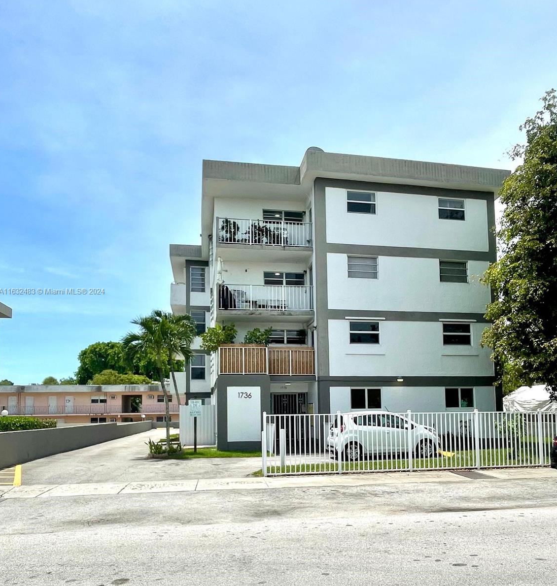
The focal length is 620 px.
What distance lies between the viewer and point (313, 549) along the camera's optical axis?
8.01m

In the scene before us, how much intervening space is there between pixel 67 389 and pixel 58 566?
5781cm

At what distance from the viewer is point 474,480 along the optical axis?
14.4 m

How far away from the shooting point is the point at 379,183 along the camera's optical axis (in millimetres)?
25562

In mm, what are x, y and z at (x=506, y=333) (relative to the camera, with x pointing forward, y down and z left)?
(19529, 1254, -7119)

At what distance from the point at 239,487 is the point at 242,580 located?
24.5ft

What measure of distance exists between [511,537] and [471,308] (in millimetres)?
18228

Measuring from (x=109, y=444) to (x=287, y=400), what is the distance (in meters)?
12.5

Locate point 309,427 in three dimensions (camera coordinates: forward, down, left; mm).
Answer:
(15639, 3360, -770)

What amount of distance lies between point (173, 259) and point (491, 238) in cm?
1836

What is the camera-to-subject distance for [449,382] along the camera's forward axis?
82.3 feet

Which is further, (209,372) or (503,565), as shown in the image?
(209,372)

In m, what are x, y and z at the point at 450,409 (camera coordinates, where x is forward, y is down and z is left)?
(25.07, 4.67, -6.90)

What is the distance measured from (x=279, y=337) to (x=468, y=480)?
13.2 metres

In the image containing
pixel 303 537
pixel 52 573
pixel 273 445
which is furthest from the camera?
pixel 273 445

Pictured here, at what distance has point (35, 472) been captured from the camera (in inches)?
713

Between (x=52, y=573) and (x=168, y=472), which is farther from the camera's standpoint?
(x=168, y=472)

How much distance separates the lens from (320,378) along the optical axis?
23.7m

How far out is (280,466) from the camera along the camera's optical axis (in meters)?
15.9

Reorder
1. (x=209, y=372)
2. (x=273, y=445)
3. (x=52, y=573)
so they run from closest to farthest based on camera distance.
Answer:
(x=52, y=573), (x=273, y=445), (x=209, y=372)

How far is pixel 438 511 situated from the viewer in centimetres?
1093

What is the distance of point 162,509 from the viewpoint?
37.8ft

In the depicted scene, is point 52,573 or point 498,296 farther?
point 498,296
